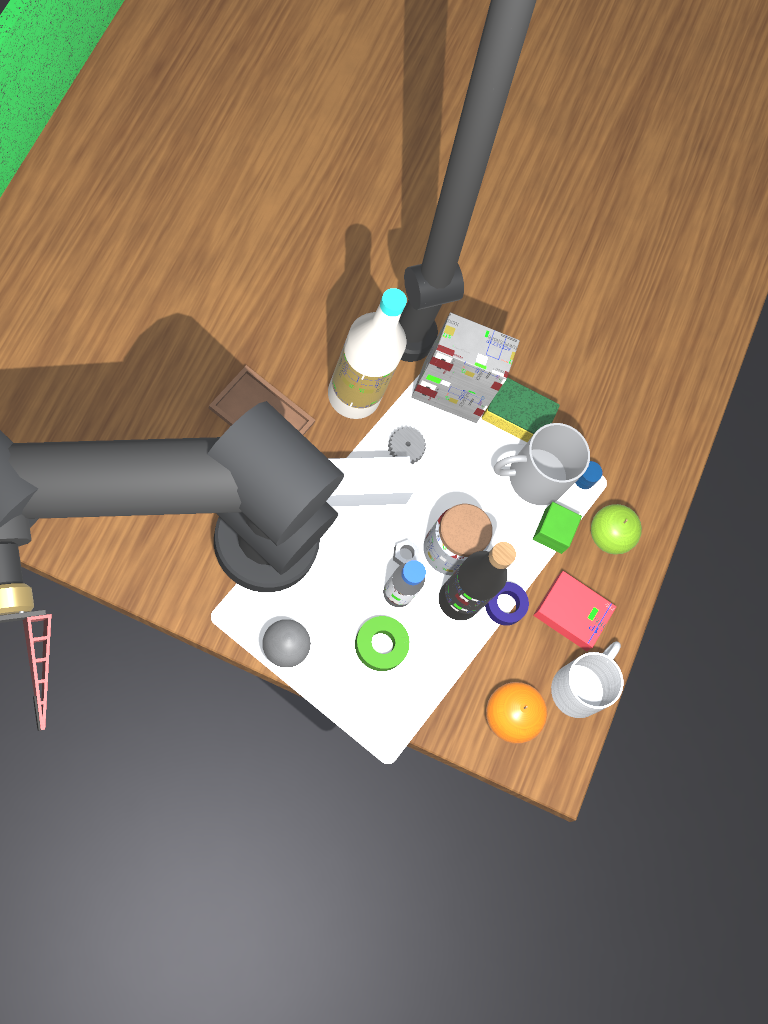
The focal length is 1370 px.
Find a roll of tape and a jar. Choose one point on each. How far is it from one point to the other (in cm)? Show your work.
Roll of tape: pixel (389, 630), depth ≈ 182.7 cm
Jar: pixel (457, 537), depth ≈ 179.5 cm
Difference across the image ≈ 15.4 cm
Depth difference = 182.7 - 179.5 = 3.2 cm
Straight-line distance = √(difference across the image² + depth difference²) = √(15.4² + 3.2²) = 15.7 cm
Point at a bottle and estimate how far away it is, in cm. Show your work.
Pixel: (369, 358)
Edge pixels: (345, 341), (397, 364)
Size in the image = √((397 - 345)² + (364 - 341)²) = 57 px
True size ≈ 7.3 cm
Distance = focal length × true size / size in the image = 1370 × 7.3 / 57 = 175.5 cm
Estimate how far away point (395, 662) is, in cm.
181.5
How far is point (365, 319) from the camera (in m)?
1.738
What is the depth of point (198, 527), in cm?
184.2
